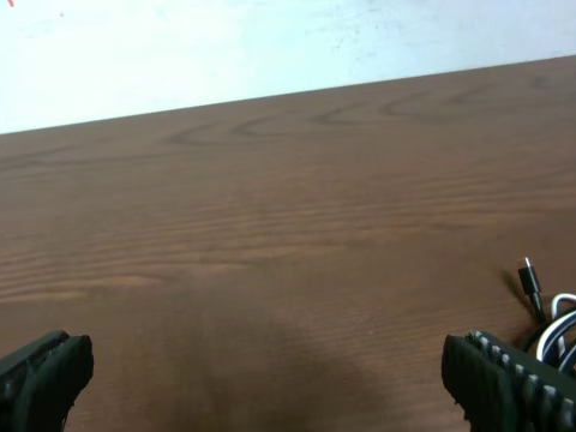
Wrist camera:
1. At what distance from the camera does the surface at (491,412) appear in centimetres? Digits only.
7.7
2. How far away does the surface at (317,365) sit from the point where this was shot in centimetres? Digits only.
26.0
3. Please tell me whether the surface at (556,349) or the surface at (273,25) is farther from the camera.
surface at (273,25)
